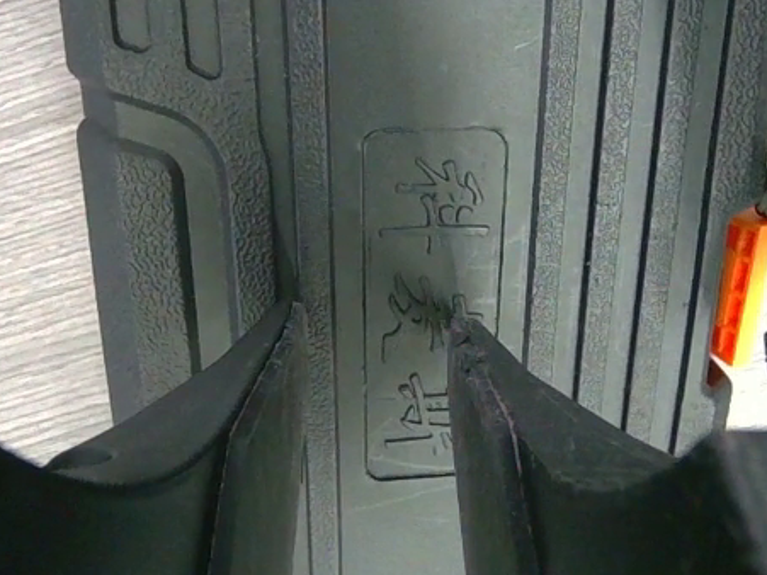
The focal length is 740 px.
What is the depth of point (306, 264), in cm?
14.4
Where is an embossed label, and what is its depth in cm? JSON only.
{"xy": [436, 170], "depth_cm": 14.2}
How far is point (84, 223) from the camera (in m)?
0.203
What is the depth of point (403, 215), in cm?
14.3
